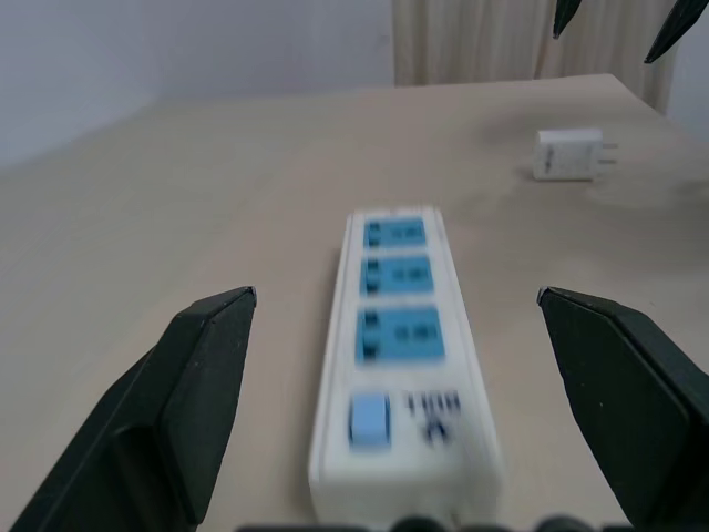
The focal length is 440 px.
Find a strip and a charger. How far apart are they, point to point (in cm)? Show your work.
Strip: at (404, 359), depth ≈ 14.6 cm
Charger: at (571, 153), depth ≈ 31.7 cm
Offset across the image ≈ 18.2 cm
Depth offset = 31.7 − 14.6 = 17.1 cm
Total distance = √(offset across the image² + depth offset²) = √(18.2² + 17.1²) = 25.0 cm
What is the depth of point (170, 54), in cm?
80.1
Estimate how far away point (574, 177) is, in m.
0.32
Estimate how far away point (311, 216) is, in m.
0.32
